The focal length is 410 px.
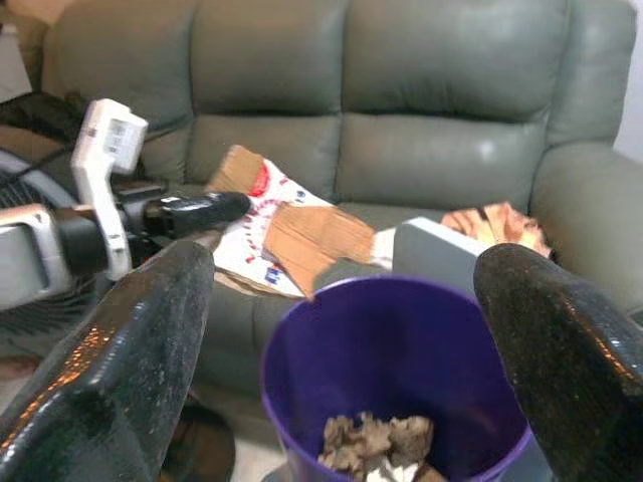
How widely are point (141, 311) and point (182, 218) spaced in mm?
257

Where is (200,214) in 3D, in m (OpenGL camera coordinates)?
(-0.098, 0.019, -0.327)

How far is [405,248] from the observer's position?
0.612m

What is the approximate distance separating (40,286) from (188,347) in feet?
0.771

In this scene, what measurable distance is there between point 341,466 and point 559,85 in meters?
0.965

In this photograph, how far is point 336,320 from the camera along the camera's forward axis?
56.2cm

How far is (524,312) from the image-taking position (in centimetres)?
8.0

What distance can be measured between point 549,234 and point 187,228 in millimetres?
804

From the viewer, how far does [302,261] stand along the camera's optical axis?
0.412 metres

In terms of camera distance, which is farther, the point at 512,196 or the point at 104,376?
the point at 512,196

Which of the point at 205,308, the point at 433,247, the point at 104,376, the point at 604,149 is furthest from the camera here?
the point at 604,149

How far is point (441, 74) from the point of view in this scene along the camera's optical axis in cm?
99.1

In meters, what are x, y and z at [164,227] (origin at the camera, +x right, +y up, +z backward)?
(-0.118, 0.008, -0.303)

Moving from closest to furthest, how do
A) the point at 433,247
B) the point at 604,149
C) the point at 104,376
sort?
the point at 104,376, the point at 433,247, the point at 604,149

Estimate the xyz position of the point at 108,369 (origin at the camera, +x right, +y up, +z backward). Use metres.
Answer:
(-0.030, -0.018, -0.057)

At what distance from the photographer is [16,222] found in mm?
246

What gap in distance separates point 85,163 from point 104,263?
0.069 meters

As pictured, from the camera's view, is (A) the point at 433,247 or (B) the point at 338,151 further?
(B) the point at 338,151

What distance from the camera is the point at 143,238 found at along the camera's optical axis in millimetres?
299

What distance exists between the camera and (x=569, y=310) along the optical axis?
0.219 ft

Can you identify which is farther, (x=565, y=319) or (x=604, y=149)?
(x=604, y=149)

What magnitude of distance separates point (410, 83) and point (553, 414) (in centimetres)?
105.7

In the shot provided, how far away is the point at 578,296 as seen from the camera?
6.8cm
